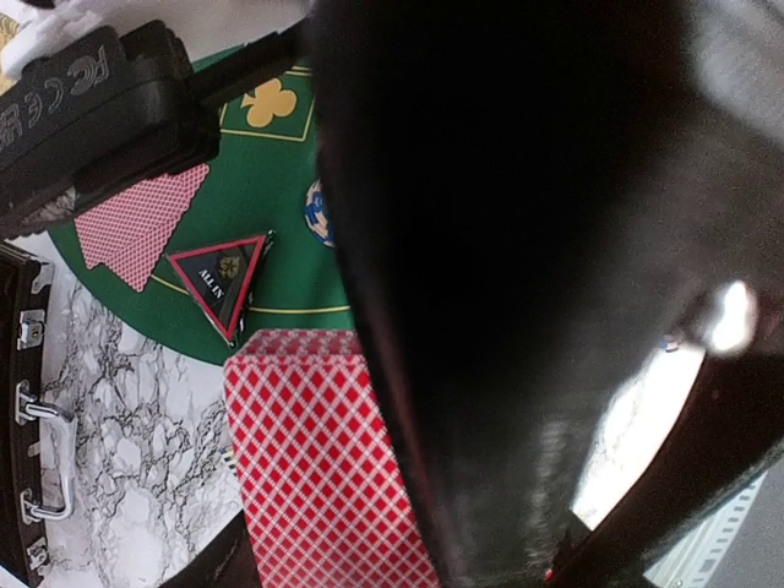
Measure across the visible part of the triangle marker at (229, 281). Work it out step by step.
True size ≈ 4.6 cm
Opposite edges: (221, 244), (239, 326)
Size in pixels = √((239 − 221)² + (326 − 244)²) = 84 px
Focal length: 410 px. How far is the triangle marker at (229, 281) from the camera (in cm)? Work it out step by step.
Depth = focal length × true size ÷ size in pixels = 410 × 4.6 ÷ 84 = 22.5 cm
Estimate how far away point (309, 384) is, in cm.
6.8
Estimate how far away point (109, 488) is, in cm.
23.1
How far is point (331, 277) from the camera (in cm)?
22.3
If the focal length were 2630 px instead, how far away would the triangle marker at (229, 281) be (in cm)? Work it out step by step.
Depth = focal length × true size ÷ size in pixels = 2630 × 4.6 ÷ 84 = 144.0 cm
